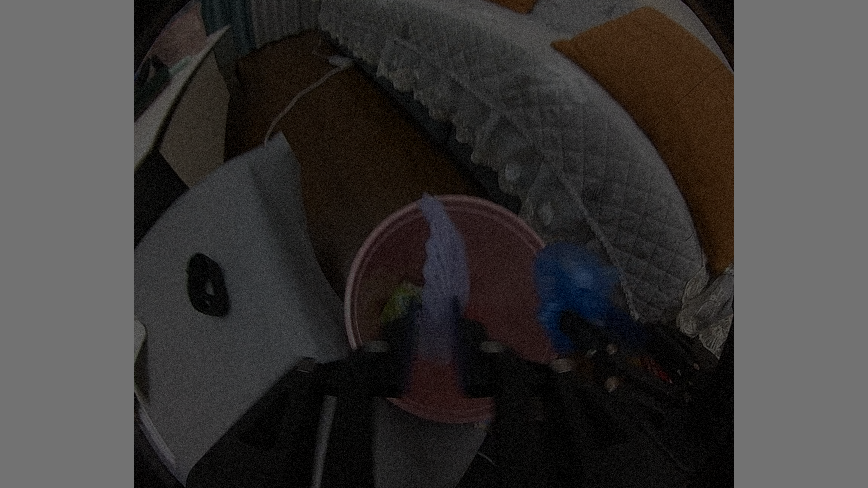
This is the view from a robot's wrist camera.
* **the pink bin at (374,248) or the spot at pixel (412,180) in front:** the pink bin at (374,248)
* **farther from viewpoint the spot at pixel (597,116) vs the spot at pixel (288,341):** the spot at pixel (597,116)
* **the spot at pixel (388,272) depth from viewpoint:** 30.5cm
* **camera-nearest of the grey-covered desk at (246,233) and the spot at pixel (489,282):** the grey-covered desk at (246,233)
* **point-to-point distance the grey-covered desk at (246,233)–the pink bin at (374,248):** 13.9cm
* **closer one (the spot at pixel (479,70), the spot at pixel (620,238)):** the spot at pixel (620,238)
